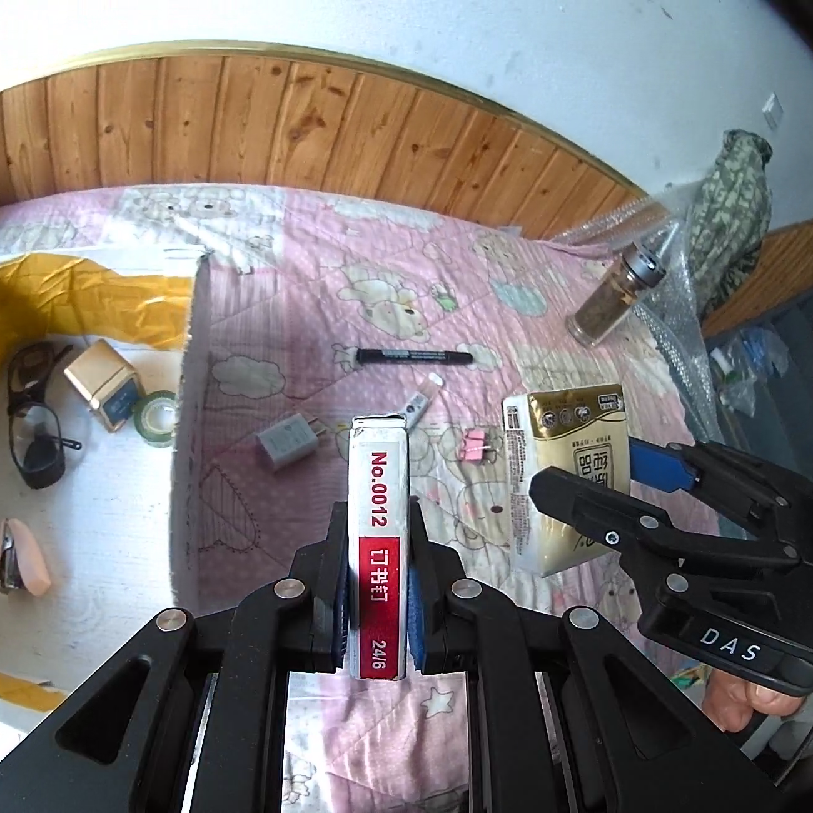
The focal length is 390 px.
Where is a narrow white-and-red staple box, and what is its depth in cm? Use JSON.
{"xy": [379, 453], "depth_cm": 9.1}
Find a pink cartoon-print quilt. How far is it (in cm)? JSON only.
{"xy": [317, 277], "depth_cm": 42.6}
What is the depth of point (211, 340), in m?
0.34
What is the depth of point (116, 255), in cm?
21.8
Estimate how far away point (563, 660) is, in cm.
6.0
